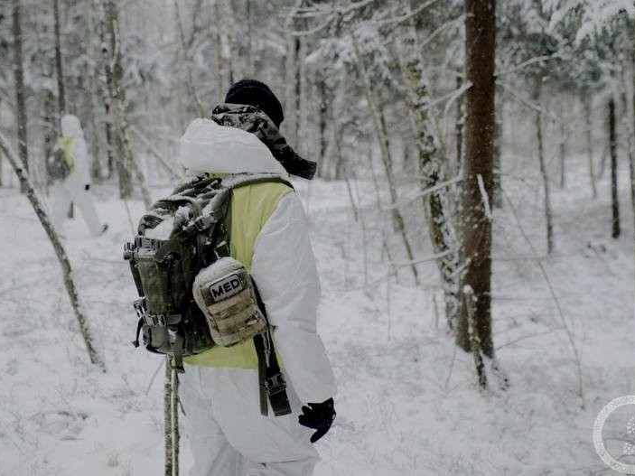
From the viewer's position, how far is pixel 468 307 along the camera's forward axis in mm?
4418

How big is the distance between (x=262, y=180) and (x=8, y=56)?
19.4 m

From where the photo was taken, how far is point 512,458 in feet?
12.0

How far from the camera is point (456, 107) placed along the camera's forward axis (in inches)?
428

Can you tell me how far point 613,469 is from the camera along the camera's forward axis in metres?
3.64

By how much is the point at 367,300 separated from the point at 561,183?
15400mm

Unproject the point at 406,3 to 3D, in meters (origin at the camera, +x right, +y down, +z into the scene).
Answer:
(1.21, -3.17, 5.84)

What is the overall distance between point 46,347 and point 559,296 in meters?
8.94

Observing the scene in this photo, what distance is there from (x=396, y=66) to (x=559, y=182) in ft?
44.1

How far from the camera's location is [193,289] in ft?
5.80

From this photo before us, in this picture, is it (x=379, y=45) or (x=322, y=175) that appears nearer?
(x=379, y=45)

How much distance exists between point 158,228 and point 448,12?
8077 mm

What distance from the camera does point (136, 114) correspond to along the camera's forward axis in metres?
17.4

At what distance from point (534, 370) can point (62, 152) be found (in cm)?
930

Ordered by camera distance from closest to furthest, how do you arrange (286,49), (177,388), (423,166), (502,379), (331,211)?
1. (177,388)
2. (502,379)
3. (423,166)
4. (331,211)
5. (286,49)

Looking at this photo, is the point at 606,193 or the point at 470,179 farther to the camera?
the point at 606,193

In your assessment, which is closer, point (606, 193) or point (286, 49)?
point (606, 193)

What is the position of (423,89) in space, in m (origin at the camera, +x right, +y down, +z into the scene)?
(1.42, -1.99, 5.81)

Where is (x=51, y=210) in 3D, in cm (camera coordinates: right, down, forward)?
(-628, -66, 1027)

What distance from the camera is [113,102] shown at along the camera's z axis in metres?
7.03

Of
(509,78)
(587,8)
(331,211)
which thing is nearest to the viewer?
(587,8)

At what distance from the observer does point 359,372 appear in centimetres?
491

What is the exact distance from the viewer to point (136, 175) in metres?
6.38
